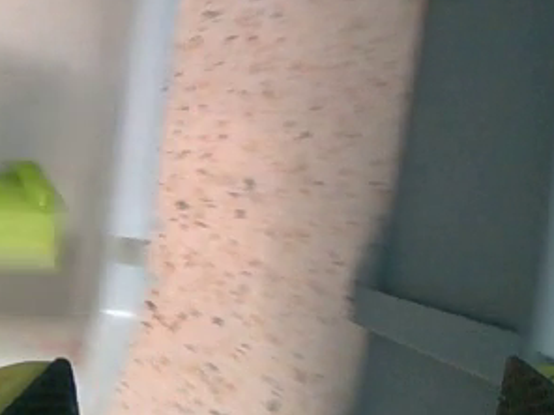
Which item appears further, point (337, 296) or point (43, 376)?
point (337, 296)

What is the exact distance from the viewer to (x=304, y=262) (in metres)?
0.28

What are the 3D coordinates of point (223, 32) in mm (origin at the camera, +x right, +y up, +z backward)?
(-20, 67, -273)

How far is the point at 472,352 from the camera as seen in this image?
8.09 inches

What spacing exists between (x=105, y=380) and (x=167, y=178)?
0.269ft

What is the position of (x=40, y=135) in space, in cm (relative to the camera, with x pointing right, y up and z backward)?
(-8.3, 2.5, -25.3)

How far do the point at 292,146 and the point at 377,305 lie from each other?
6.8 cm

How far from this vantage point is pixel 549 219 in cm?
18.5

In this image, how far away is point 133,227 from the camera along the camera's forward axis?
189mm

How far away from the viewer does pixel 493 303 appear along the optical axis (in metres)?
0.21

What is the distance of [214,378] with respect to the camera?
0.902ft

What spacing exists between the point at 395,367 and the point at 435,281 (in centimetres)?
3.8

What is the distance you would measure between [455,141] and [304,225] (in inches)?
2.72

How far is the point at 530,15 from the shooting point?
213 mm

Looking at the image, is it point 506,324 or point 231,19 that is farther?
point 231,19

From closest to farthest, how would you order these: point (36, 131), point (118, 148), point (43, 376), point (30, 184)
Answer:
point (43, 376), point (118, 148), point (30, 184), point (36, 131)

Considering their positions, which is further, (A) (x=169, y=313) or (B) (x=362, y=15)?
(B) (x=362, y=15)

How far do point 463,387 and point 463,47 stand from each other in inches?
4.50

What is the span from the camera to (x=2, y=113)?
0.25m

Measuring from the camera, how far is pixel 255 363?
0.28 m

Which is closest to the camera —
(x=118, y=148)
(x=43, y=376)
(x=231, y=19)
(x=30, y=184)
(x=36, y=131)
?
(x=43, y=376)

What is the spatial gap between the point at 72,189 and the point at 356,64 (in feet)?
0.40

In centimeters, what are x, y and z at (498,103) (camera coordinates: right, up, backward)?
(6.8, 3.2, -22.3)
